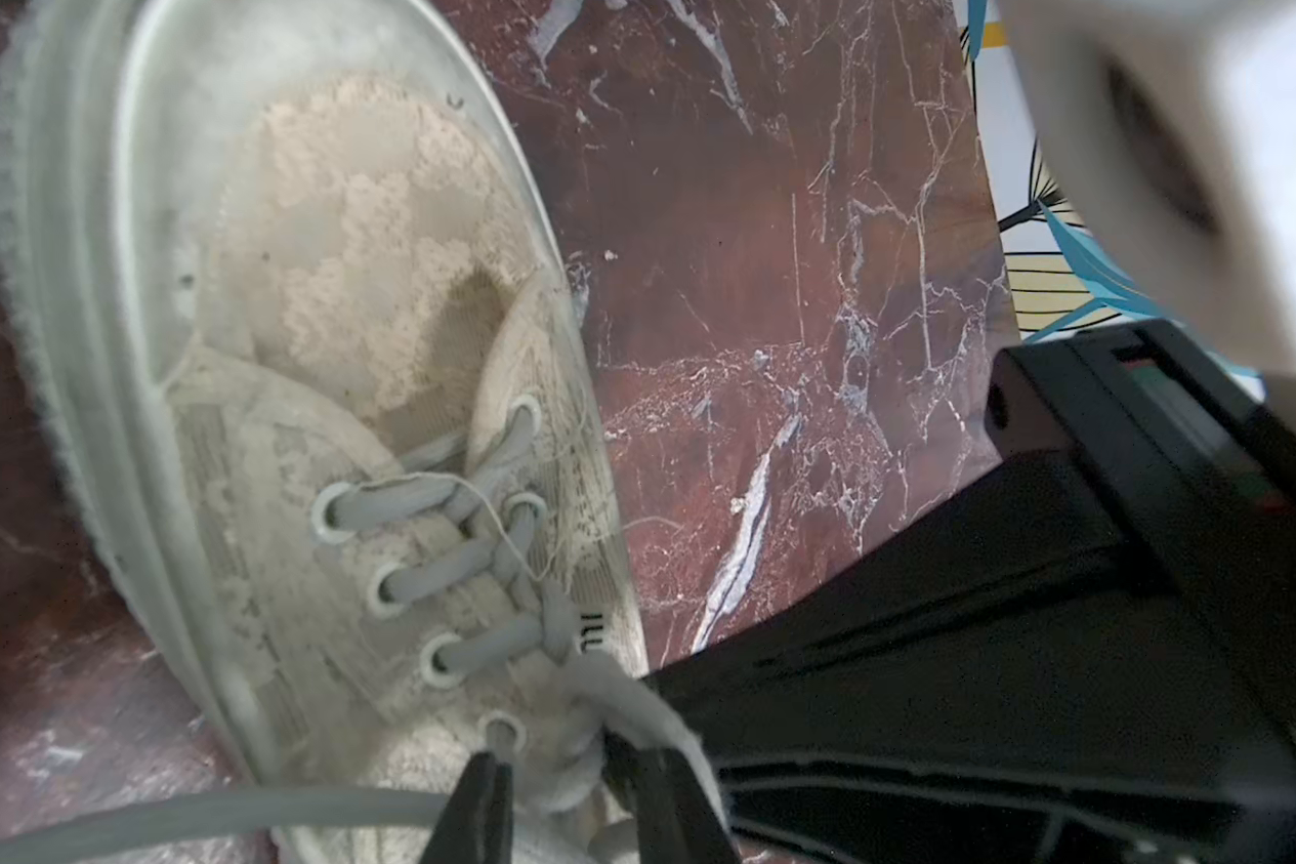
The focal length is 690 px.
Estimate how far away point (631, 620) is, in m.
0.151
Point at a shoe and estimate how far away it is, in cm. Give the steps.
Pixel: (285, 290)
Edges: (59, 457), (575, 322)
Apparent size = √((575 - 59)² + (457 - 322)²) = 533 px
Actual size ≈ 9.0 cm
Depth = focal length · actual size / apparent size = 690 · 9.0 / 533 = 11.7 cm
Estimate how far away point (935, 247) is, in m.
0.401
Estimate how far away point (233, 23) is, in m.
0.095
